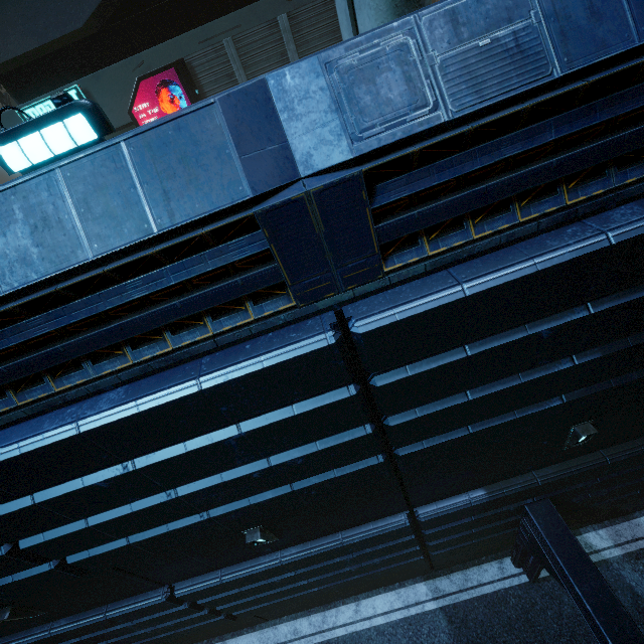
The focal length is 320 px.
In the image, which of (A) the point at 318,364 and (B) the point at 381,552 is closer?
(A) the point at 318,364

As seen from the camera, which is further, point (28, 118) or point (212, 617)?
point (212, 617)

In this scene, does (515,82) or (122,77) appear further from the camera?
(122,77)

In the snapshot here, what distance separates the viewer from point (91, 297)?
3189 mm

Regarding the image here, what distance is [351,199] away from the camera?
2.95 m

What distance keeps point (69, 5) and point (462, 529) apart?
18.1 metres

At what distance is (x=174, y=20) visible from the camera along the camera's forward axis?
10.9m

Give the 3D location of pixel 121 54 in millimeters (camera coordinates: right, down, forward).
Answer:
(-6975, -9282, 11188)

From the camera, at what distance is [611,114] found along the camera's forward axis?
2893 millimetres

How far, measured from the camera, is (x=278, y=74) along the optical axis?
9.80 ft

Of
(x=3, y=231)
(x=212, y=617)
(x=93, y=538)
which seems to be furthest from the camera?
(x=212, y=617)

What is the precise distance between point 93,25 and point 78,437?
13.3 m

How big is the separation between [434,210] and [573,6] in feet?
6.14

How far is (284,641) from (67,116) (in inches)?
593

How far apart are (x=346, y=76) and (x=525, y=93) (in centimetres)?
153

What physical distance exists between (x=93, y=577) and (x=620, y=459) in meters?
11.3

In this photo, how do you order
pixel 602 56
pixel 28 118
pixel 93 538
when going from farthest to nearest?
pixel 93 538 → pixel 28 118 → pixel 602 56

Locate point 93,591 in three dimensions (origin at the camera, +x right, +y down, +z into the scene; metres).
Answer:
(-5.00, 5.88, 7.04)

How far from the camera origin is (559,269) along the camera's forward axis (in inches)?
130

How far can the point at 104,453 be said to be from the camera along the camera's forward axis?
3906 millimetres

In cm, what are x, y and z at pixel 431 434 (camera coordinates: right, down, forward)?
(166, 171, 491)

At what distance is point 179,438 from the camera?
3.97m

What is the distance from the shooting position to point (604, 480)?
24.6 ft
